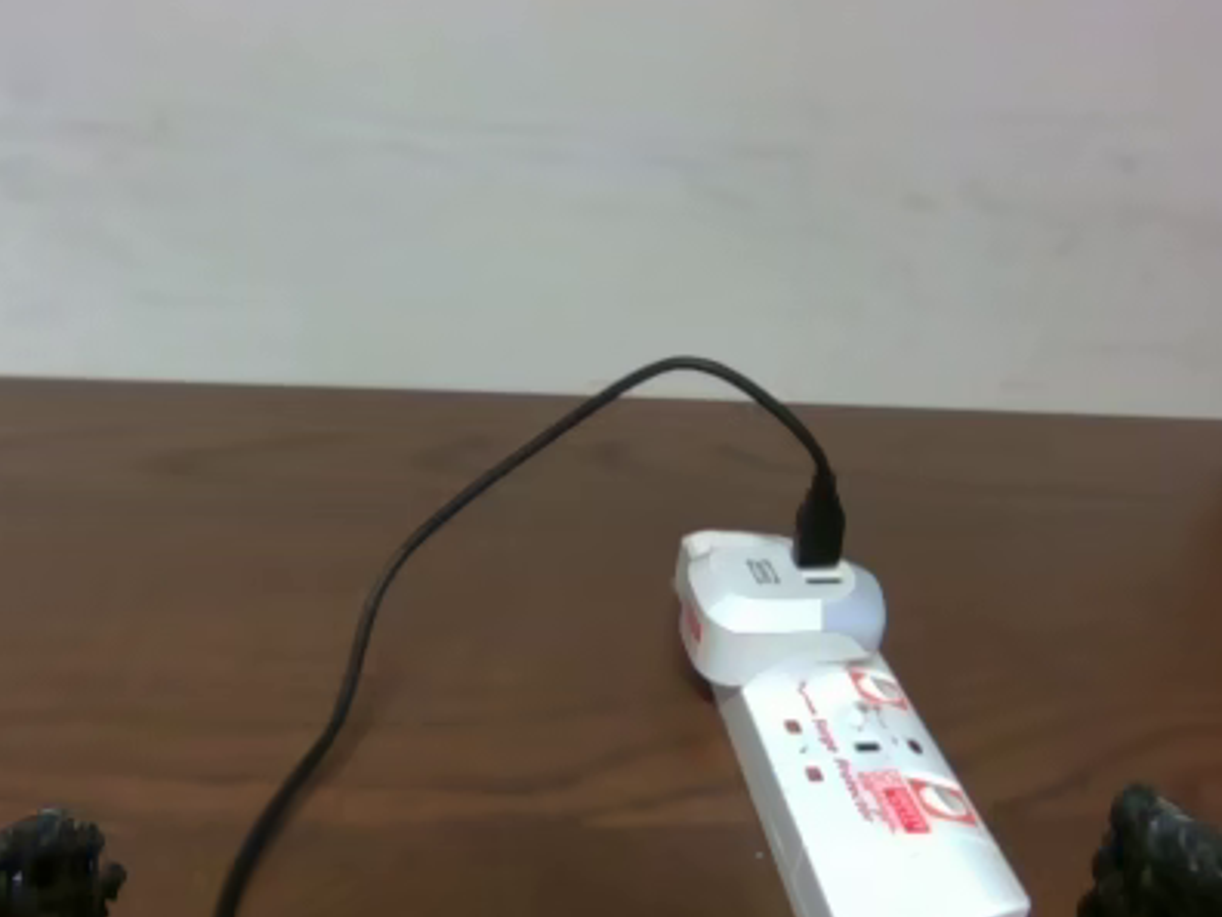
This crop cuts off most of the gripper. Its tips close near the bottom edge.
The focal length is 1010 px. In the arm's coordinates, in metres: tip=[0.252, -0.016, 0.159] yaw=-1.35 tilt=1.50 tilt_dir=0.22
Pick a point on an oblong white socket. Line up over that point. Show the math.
Oblong white socket: pixel (874, 801)
Going straight down, the gripper lands: below the picture
Error right in the picture ≈ 0.098 m
Error up in the picture ≈ 0.162 m
Picture right, in the arm's axes = (cos(yaw), sin(yaw)) = (cos(-1.35), sin(-1.35)) = (0.219, -0.976)
Picture up, in the arm's axes = (-sin(yaw), cos(yaw)) = (0.976, 0.219)
Move = error right · picture right + error up · picture up = 0.098 · (0.219, -0.976) + 0.162 · (0.976, 0.219) = (0.180, -0.060) m
Target = tip + move = (0.252, -0.016) + (0.180, -0.060) = (0.432, -0.076) m
Distance to move = √(0.180² + (-0.060)²) = 0.190 m
Already lined up (within 0.02 m)? 0.190 ≥ 0.02, so no
